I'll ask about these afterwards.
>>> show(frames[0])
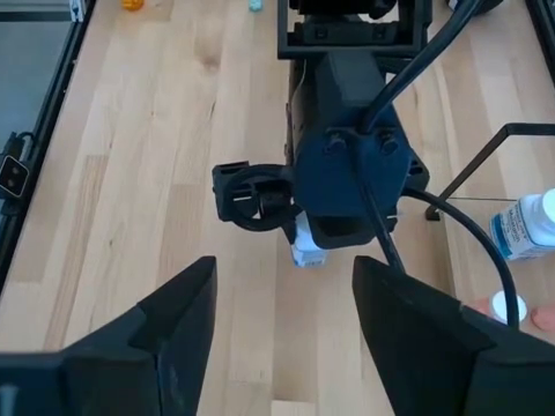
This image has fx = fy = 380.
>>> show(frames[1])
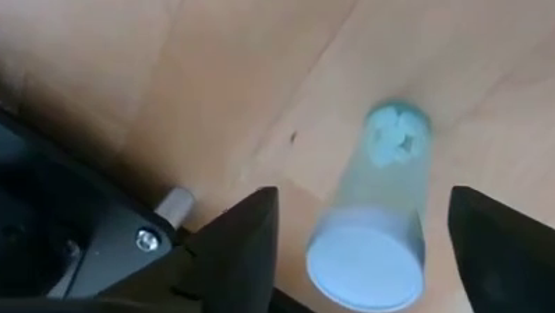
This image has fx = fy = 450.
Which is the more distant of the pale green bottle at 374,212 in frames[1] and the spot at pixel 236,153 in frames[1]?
the spot at pixel 236,153 in frames[1]
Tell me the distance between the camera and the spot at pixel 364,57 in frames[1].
approx. 13.6 cm
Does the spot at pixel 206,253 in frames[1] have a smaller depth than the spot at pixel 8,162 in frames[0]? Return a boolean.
true
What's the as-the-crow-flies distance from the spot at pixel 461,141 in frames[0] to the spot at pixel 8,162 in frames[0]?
approx. 58.9 cm
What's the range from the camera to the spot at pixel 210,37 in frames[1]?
approx. 15.2 cm
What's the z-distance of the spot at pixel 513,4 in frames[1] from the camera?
approx. 11.3 cm
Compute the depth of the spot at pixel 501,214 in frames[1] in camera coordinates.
approx. 8.3 cm
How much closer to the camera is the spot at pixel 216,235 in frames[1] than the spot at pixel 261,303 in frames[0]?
34.8 cm
